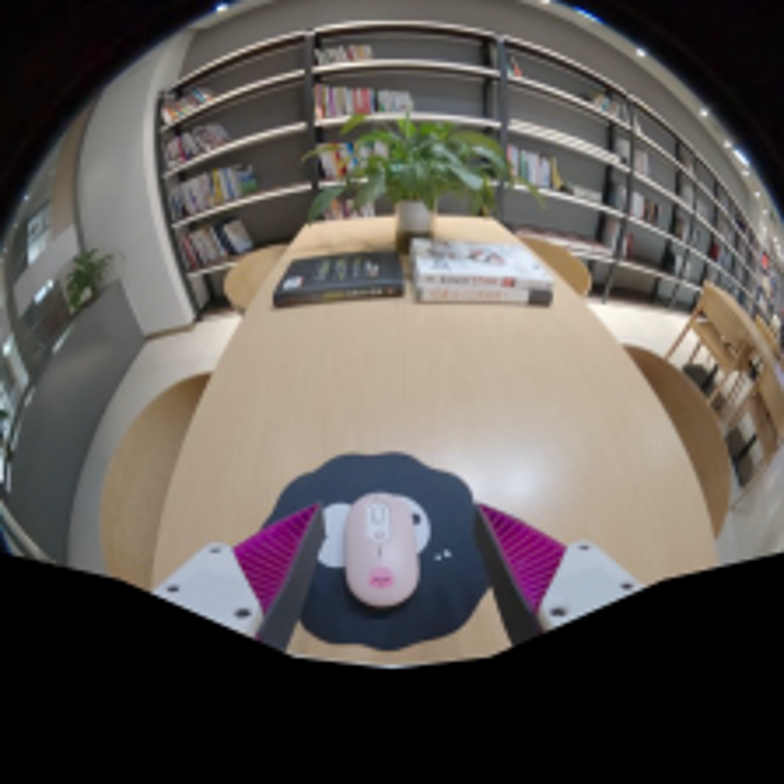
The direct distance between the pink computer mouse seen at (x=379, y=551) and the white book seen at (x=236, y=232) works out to two hundred twenty-three centimetres.
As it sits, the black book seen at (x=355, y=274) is three centimetres tall.
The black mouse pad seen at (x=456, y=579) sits twenty-two centimetres from the camera.
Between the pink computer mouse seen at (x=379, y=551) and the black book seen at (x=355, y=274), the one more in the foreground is the pink computer mouse.
